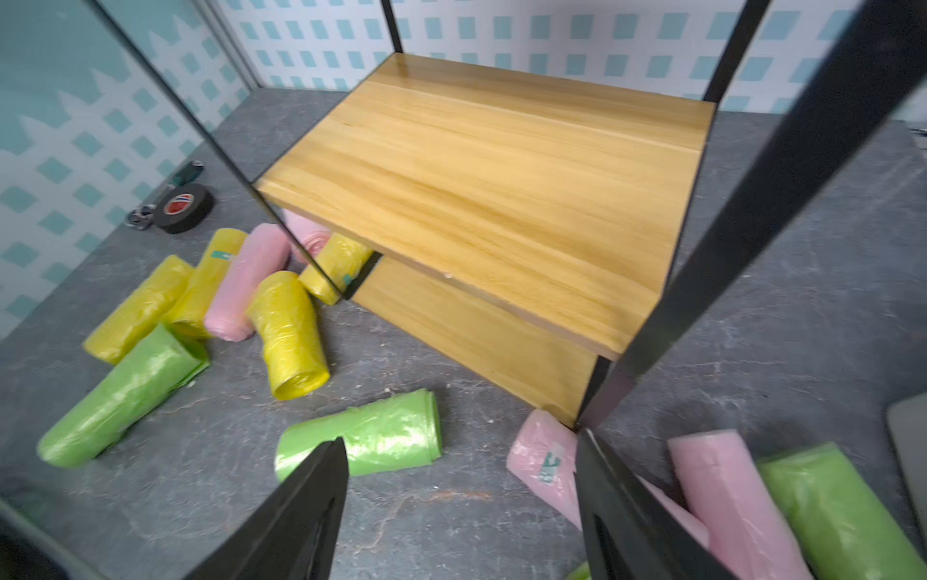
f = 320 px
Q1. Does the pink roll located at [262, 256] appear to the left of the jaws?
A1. yes

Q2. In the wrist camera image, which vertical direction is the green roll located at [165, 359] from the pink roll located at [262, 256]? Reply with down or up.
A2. down

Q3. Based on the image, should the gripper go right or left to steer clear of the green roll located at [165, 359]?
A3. right

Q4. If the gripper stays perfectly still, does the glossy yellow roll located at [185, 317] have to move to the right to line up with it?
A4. yes

